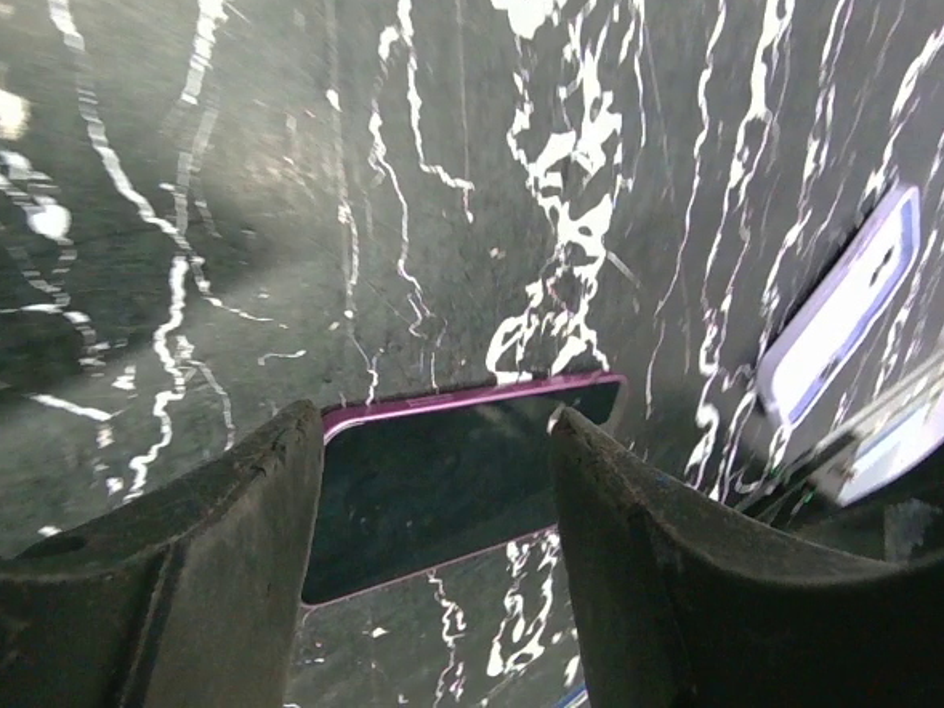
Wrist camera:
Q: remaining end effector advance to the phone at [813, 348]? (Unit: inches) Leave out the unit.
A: 6.9
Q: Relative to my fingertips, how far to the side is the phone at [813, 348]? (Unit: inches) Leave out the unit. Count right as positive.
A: 8.8
